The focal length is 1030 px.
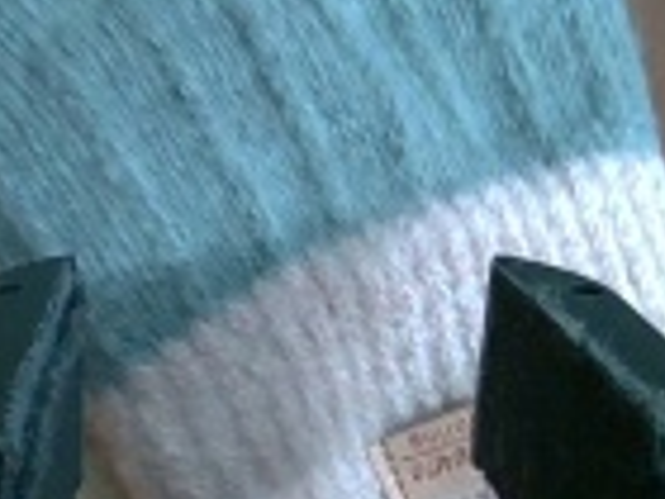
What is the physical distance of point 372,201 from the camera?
0.128 m

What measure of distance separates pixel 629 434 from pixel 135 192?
0.064m

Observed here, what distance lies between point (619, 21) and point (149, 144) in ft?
0.238

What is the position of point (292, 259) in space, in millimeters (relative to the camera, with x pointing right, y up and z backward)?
(-5, -1, -122)

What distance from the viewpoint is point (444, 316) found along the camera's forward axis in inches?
5.03

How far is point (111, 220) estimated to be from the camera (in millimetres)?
117

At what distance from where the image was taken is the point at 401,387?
0.407 ft

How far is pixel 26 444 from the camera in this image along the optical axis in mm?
72

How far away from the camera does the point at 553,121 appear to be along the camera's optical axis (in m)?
0.143

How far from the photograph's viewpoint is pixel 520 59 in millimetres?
144

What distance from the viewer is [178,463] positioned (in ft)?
0.377

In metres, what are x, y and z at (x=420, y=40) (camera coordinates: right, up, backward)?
(0.011, 0.027, -0.138)

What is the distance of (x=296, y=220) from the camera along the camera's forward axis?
12.3 cm

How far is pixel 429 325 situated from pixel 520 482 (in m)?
0.037

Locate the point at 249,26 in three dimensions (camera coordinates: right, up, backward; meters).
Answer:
(-0.011, 0.028, -0.130)

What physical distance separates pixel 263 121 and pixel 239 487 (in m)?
0.044
